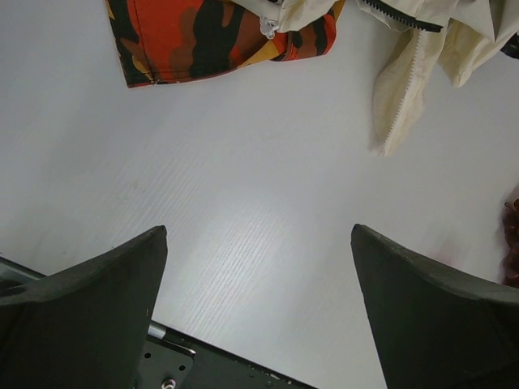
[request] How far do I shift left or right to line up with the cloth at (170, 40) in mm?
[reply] left by 79 millimetres
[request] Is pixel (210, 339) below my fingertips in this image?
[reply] yes
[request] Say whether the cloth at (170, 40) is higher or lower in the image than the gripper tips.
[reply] higher
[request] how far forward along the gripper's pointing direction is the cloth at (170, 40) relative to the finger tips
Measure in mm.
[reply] 205 millimetres
